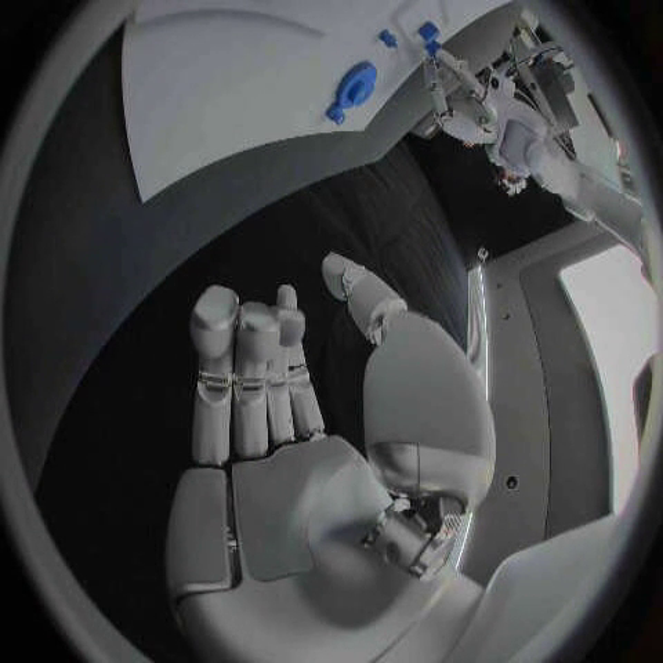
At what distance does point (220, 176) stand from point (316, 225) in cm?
69.8

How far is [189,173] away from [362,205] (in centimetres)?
114.4

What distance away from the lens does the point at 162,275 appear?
0.189 meters

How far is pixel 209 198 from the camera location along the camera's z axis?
0.168 metres

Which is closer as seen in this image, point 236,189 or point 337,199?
point 236,189

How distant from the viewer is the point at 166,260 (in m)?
0.178

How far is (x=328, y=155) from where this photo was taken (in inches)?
12.62

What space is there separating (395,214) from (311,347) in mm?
1209

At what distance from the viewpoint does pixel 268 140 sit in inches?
6.41

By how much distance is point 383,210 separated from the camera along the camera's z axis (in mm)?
1214

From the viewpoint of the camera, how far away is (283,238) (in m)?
0.687

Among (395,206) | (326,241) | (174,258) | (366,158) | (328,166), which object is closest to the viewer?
(174,258)

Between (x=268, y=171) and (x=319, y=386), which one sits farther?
(x=319, y=386)

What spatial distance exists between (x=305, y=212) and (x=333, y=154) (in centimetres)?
48.0

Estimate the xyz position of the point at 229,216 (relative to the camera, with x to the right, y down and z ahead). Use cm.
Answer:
(-14.6, -13.9, 23.9)

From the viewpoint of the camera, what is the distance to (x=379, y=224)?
3.707ft

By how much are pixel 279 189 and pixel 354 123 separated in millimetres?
170

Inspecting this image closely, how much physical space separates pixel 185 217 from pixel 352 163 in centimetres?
50.4

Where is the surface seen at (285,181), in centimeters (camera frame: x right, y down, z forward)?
(-7.5, -21.6, 29.2)

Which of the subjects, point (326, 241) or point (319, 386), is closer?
point (319, 386)

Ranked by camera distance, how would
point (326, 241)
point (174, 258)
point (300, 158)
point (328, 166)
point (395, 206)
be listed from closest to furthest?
1. point (174, 258)
2. point (300, 158)
3. point (328, 166)
4. point (326, 241)
5. point (395, 206)

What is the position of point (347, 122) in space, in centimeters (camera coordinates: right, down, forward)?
(3.5, -27.9, 23.6)

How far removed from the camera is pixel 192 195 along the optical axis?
0.468 feet
